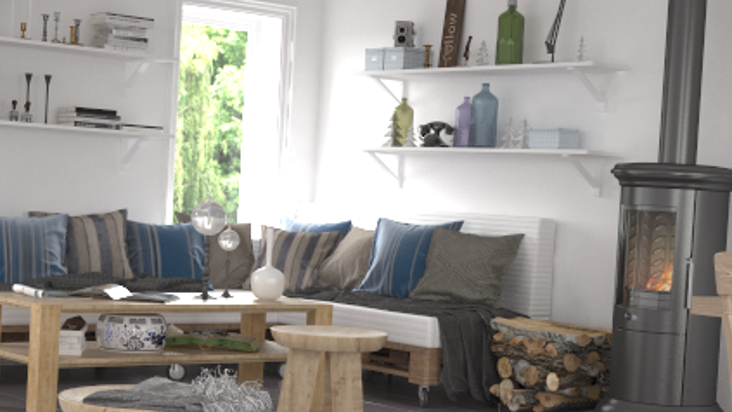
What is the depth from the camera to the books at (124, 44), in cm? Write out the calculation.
Edge pixels: (93, 42), (147, 48)
Real size across the view ≈ 28.8 cm
Apparent size = √((147 - 93)² + (48 - 42)²) = 54 px
Focal length ≈ 1530 px
Depth = focal length · real size / apparent size = 1530 · 28.8 / 54 = 816.0 cm
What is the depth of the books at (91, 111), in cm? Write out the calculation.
Edge pixels: (56, 109), (118, 113)
Real size across the view ≈ 32.1 cm
Apparent size = √((118 - 56)² + (113 - 109)²) = 62 px
Depth = focal length · real size / apparent size = 1530 · 32.1 / 62 = 792.1 cm
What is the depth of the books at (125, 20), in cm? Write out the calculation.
Edge pixels: (89, 16), (151, 25)
Real size across the view ≈ 33.4 cm
Apparent size = √((151 - 89)² + (25 - 16)²) = 63 px
Depth = focal length · real size / apparent size = 1530 · 33.4 / 63 = 811.1 cm
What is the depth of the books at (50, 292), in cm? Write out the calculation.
Edge pixels: (11, 286), (81, 294)
Real size across the view ≈ 29.9 cm
Apparent size = √((81 - 11)² + (294 - 286)²) = 70 px
Depth = focal length · real size / apparent size = 1530 · 29.9 / 70 = 653.5 cm
